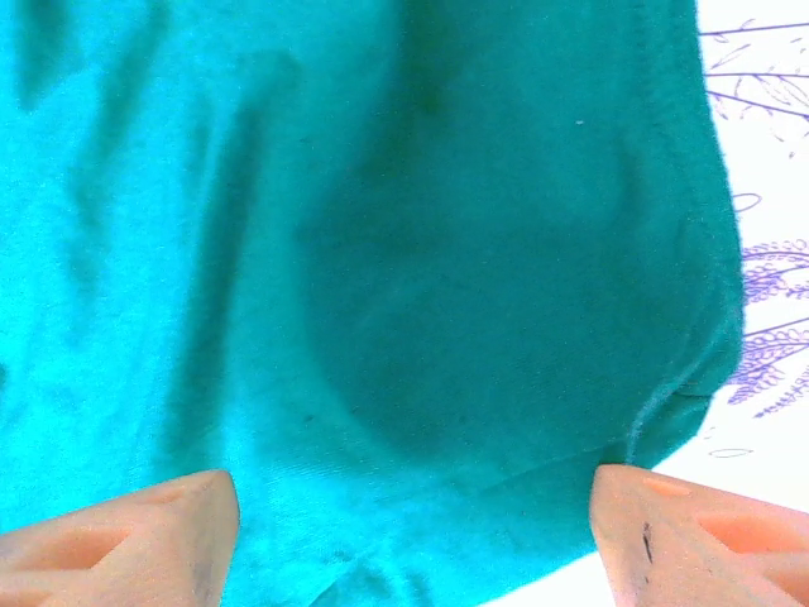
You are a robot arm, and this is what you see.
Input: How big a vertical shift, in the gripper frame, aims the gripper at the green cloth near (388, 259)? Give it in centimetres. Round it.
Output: 3 up
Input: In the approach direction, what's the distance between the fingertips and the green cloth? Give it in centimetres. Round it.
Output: 5
